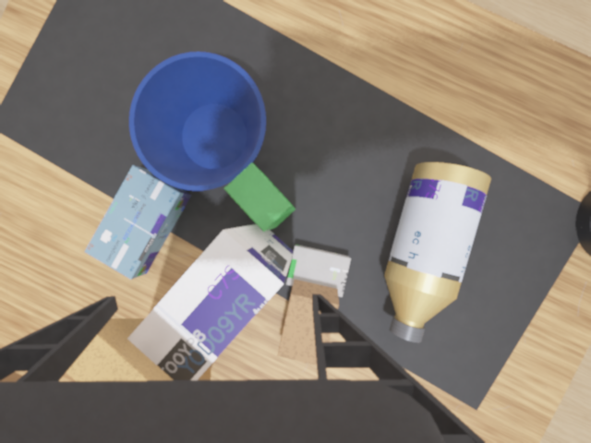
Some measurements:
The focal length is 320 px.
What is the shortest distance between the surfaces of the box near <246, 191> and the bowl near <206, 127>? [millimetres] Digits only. 8
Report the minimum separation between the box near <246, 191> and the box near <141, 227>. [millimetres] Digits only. 60
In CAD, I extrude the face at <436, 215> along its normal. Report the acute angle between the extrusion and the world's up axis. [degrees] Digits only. 26
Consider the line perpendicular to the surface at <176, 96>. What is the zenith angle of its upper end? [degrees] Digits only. 64
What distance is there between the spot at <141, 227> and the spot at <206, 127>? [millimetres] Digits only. 120
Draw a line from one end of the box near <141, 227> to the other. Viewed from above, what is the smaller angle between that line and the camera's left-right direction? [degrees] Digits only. 60
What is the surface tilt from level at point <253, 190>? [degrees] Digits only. 0
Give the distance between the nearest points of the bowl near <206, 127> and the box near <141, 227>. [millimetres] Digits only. 13
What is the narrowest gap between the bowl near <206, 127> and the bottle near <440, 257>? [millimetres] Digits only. 145
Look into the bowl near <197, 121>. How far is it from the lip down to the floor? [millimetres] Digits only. 52
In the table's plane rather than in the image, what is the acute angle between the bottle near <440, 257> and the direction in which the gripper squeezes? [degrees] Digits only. 74
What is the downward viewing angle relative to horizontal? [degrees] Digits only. 88
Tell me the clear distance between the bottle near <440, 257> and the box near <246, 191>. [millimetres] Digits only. 101
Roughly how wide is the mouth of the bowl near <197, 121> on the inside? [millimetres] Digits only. 113
